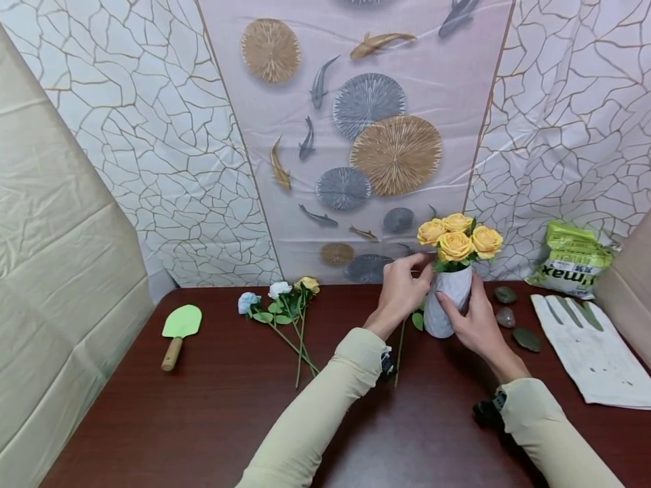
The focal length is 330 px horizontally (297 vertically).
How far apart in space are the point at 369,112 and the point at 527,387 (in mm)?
494

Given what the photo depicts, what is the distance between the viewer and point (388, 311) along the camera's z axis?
48.6 cm

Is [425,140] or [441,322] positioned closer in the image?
[425,140]

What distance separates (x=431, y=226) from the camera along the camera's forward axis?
526 mm

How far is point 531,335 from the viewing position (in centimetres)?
62.8

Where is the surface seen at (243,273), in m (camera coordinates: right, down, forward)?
(-0.197, 0.079, 0.799)

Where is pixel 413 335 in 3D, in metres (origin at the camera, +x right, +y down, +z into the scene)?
(0.179, 0.205, 0.653)

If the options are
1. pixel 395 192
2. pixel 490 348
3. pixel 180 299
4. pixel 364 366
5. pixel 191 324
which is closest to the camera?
pixel 364 366

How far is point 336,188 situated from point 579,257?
1.759 feet

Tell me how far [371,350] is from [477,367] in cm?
26.4

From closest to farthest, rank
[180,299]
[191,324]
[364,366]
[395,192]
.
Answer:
[364,366] → [395,192] → [191,324] → [180,299]

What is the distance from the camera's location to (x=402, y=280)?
1.703 ft

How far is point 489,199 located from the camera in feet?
1.975

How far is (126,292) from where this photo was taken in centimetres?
72.2

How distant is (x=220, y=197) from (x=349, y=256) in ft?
0.990

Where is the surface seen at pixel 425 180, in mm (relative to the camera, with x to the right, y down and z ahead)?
(177, -124, 567)

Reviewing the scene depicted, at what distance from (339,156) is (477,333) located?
391 mm

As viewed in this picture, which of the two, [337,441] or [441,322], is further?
[441,322]

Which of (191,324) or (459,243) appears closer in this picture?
(459,243)

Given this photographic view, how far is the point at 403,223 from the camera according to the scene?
63.9 centimetres

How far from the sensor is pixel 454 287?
21.77 inches

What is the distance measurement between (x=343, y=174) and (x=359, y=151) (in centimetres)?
5.5

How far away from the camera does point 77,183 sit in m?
0.596
